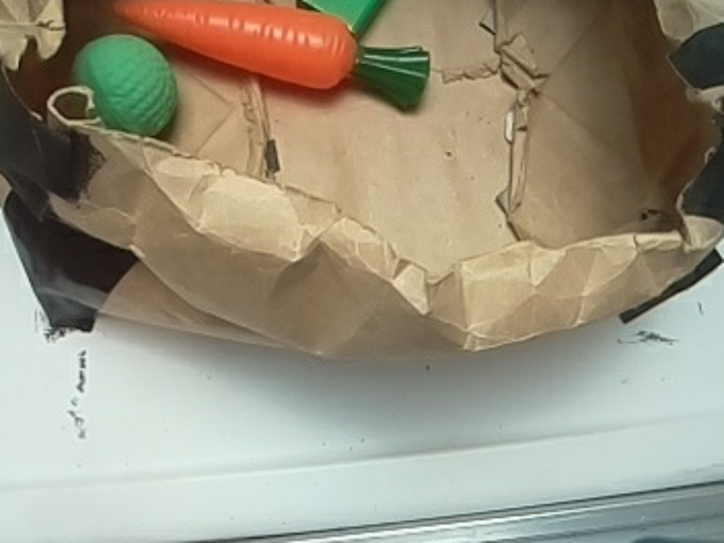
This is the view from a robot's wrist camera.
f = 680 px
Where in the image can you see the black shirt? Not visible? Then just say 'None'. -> None
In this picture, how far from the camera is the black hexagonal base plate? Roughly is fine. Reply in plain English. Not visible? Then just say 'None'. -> None
What's the z-distance of the ball from the camera? Roughly is fine. Reply in plain English. Not visible? Then just say 'None'. -> 249 millimeters or so.
